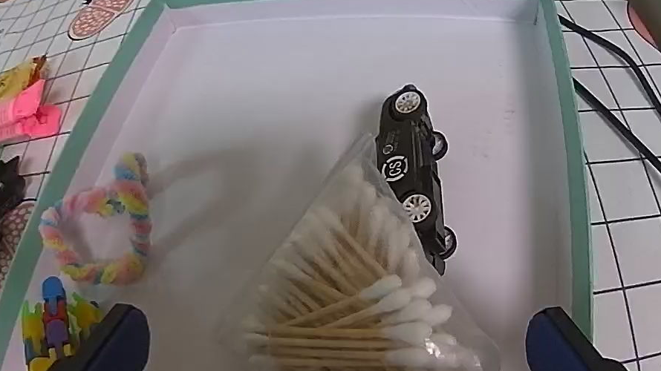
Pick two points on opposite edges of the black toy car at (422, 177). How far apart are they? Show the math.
Physical span ≈ 6.2 cm
Endpoints: (386, 99), (455, 247)
Span in pixels = sqrt((455 - 386)^2 + (247 - 99)^2) = 163 px
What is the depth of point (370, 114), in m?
0.211
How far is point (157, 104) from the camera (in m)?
0.244
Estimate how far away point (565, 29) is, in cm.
22.6
